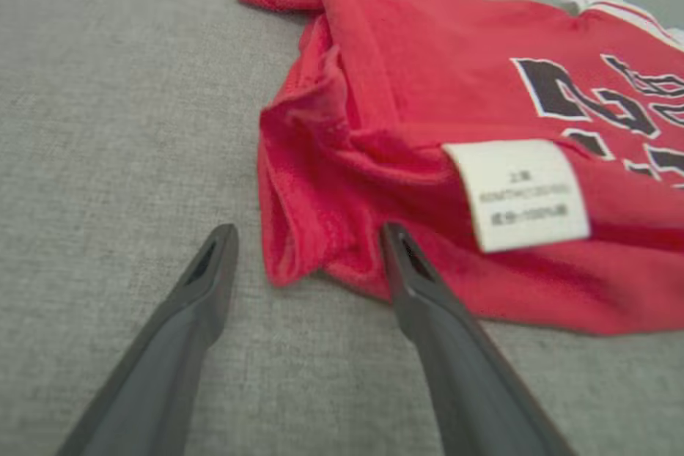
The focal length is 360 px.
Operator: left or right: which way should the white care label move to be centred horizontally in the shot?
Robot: left
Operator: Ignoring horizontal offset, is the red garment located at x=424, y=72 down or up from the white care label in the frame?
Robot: up
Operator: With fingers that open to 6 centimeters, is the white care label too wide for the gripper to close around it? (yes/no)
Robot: No.
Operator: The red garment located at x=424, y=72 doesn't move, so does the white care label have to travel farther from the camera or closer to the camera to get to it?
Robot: farther
